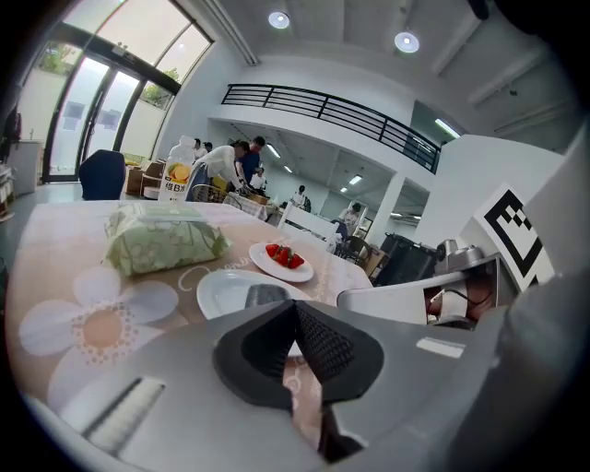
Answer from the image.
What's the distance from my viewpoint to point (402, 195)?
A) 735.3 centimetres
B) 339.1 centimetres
B)
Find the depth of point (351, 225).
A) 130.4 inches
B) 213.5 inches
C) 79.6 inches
A)
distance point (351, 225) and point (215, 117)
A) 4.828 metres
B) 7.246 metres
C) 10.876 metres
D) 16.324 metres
A)
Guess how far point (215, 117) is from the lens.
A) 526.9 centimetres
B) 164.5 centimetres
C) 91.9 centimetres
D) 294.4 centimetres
D)
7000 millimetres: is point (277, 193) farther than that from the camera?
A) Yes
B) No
B)
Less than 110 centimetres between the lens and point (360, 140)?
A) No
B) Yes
A)
